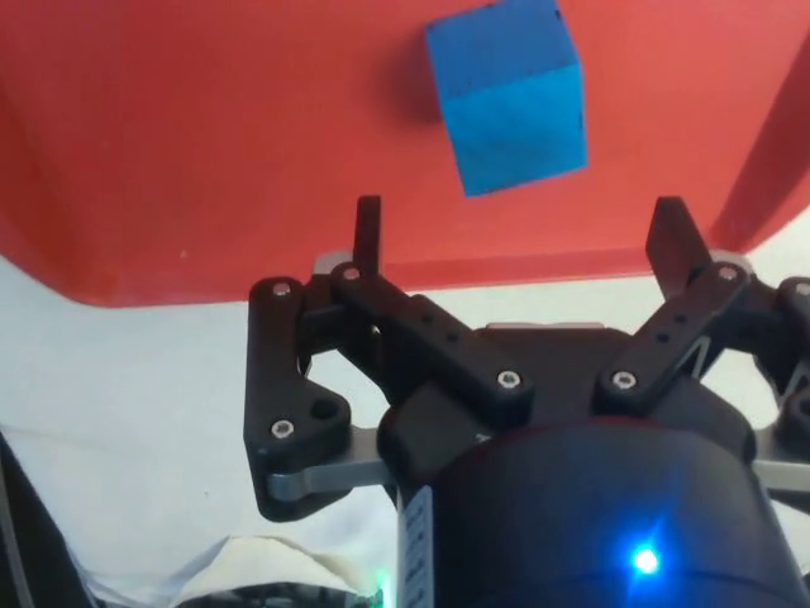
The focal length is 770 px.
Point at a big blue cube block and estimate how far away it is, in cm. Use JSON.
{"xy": [508, 75], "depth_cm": 25.5}
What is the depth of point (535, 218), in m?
0.39
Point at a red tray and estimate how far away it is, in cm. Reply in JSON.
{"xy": [193, 146], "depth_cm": 33.7}
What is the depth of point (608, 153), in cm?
36.2
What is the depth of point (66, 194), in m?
0.35
